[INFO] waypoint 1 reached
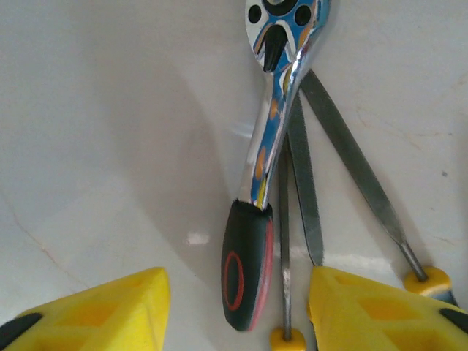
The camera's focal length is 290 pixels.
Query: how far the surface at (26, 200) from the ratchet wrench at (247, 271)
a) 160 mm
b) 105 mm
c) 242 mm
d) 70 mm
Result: b)
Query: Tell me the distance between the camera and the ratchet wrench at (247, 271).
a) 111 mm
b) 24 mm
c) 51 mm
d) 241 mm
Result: a)
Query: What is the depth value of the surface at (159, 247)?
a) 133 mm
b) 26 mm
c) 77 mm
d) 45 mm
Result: a)
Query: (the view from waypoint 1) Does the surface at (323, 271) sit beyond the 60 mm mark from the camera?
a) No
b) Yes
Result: b)
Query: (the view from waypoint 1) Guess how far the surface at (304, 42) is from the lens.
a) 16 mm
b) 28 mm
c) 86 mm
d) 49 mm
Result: c)
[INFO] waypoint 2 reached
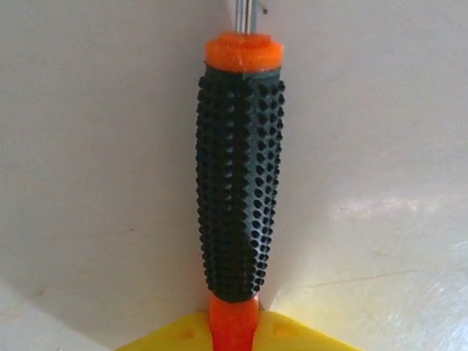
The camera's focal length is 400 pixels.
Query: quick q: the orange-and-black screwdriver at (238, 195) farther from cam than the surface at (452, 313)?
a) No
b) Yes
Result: a)
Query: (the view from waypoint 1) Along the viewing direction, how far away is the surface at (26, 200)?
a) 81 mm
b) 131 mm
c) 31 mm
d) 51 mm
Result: b)
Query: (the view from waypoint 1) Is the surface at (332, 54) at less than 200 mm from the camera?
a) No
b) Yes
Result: b)
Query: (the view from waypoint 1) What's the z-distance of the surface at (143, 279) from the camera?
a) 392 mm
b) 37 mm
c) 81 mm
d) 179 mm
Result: c)
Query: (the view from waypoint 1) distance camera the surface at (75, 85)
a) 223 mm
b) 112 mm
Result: b)
